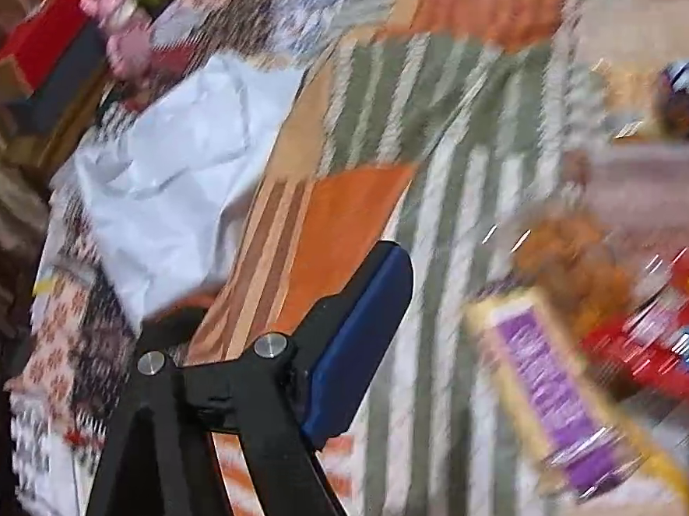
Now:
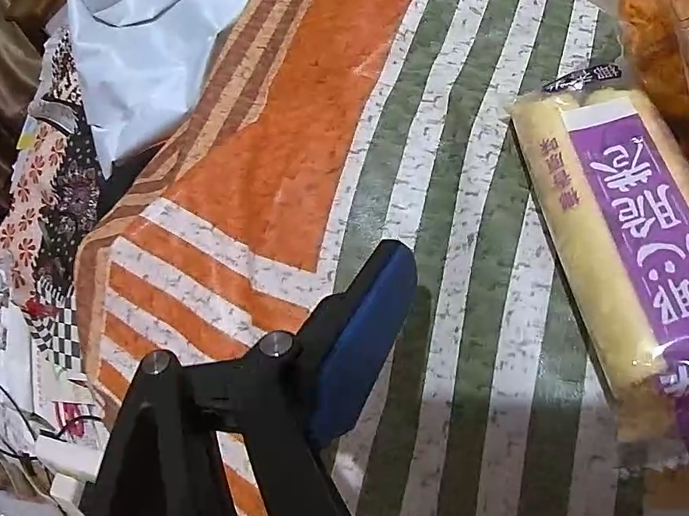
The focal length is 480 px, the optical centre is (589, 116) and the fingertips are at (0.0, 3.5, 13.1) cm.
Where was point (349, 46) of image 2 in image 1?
[343, 255]
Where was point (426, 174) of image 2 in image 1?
[413, 349]
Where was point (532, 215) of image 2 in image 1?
[481, 370]
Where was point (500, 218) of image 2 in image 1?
[462, 372]
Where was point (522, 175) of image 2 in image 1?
[470, 349]
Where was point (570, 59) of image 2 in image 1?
[497, 261]
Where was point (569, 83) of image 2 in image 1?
[494, 287]
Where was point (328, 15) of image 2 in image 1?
[321, 227]
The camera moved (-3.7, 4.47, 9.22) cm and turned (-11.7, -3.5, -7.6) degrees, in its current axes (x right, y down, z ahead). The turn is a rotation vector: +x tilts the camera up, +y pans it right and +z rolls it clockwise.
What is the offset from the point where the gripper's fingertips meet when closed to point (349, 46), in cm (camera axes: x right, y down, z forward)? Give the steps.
Same point in image 1: (343, 255)
Lens distortion: too large to triangulate
Depth by eye ≈ 21.1 cm
Right of the camera ≈ -11.7 cm
Down from the camera ≈ -3.4 cm
Offset = (right, down, depth) - fingertips = (-11.7, -3.4, 21.1) - (0.0, 3.5, 13.1) = (-11.7, -6.9, 8.0) cm
Between the fingers? no
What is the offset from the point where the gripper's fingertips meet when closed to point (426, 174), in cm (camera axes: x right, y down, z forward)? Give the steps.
Same point in image 1: (413, 349)
Lens distortion: too large to triangulate
Depth by eye ≈ 15.1 cm
Right of the camera ≈ -5.4 cm
Down from the camera ≈ 1.9 cm
Offset = (right, down, depth) - fingertips = (-5.4, 1.9, 15.1) - (0.0, 3.5, 13.1) = (-5.4, -1.6, 2.0) cm
Between the fingers? no
